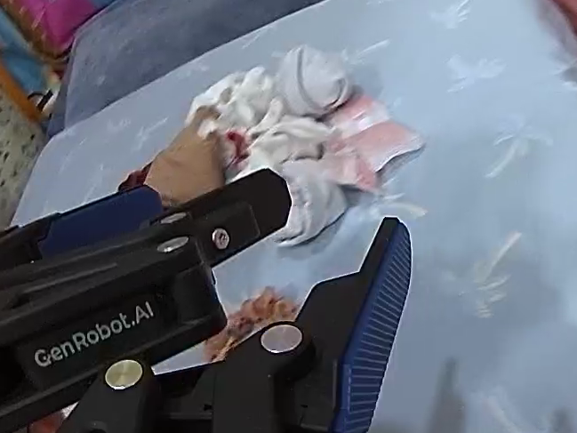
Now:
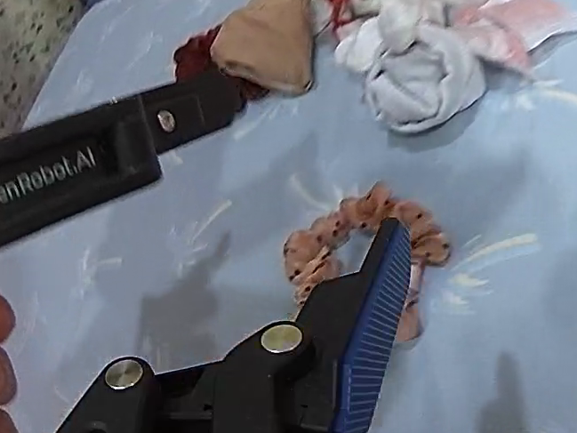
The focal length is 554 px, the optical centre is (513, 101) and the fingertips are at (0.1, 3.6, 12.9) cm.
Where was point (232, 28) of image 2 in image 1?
[158, 168]
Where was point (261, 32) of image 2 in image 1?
[180, 170]
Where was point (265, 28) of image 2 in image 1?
[182, 166]
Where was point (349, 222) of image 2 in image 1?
[250, 318]
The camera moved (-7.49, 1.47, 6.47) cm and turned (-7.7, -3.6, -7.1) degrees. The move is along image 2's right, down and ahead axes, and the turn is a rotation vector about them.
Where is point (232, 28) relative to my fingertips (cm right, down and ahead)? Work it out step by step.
Match in image 1: (158, 168)
Lens distortion: too large to triangulate
Estimated depth ≈ 31.1 cm
Right of the camera ≈ -17.5 cm
Down from the camera ≈ -4.5 cm
Offset = (right, down, depth) − fingertips = (-17.5, -4.5, 31.1) − (0.1, 3.6, 12.9) = (-17.6, -8.1, 18.2) cm
Would closing now pinch that exact spot? no
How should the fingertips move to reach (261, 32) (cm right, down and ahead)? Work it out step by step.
Match in image 1: (180, 170)
Lens distortion: too large to triangulate
Estimated depth ≈ 30.7 cm
Right of the camera ≈ -15.2 cm
Down from the camera ≈ -4.1 cm
Offset = (right, down, depth) − fingertips = (-15.2, -4.1, 30.7) − (0.1, 3.6, 12.9) = (-15.3, -7.7, 17.8) cm
Would closing now pinch that exact spot? no
